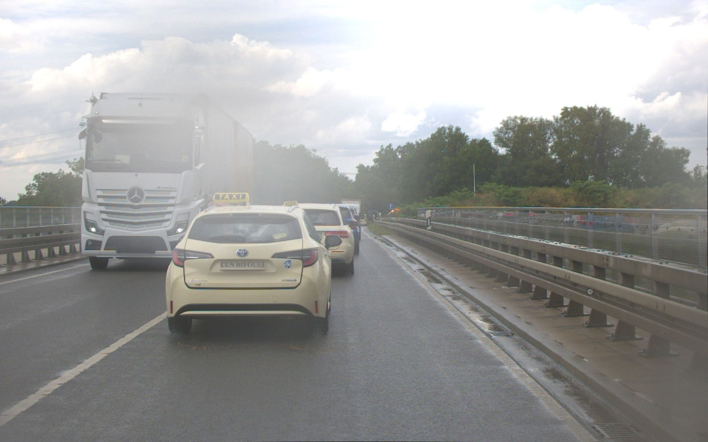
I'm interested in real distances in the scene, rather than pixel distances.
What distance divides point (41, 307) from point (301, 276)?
19.3 feet

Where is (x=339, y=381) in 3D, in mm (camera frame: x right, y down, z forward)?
(-105, 1355, 10468)

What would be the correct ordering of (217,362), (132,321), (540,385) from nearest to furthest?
(540,385)
(217,362)
(132,321)

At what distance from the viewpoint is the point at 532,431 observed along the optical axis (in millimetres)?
8270

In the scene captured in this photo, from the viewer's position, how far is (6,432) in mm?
8157

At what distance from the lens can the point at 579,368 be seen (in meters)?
11.1

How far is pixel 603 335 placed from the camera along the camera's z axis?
13.2 metres

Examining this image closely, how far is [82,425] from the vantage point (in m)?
8.39

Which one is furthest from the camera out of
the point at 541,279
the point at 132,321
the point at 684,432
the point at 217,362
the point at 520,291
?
the point at 520,291

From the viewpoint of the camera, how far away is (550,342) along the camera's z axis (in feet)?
41.7

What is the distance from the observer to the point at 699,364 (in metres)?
10.7

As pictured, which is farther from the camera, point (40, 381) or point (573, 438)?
point (40, 381)

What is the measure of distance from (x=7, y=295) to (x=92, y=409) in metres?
11.1

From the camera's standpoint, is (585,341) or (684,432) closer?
(684,432)

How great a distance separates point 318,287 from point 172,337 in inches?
70.9

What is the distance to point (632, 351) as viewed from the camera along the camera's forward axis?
11.7 m

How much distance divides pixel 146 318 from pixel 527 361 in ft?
19.8

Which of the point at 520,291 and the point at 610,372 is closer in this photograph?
the point at 610,372

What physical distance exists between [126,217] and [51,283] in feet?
19.7

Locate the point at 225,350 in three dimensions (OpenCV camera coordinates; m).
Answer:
(-1.26, 1.32, 12.57)

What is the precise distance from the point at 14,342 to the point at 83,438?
5.40m

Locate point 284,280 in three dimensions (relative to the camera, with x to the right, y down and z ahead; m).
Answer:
(-0.68, 0.65, 12.85)

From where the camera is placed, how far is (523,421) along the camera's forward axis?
8.61 metres
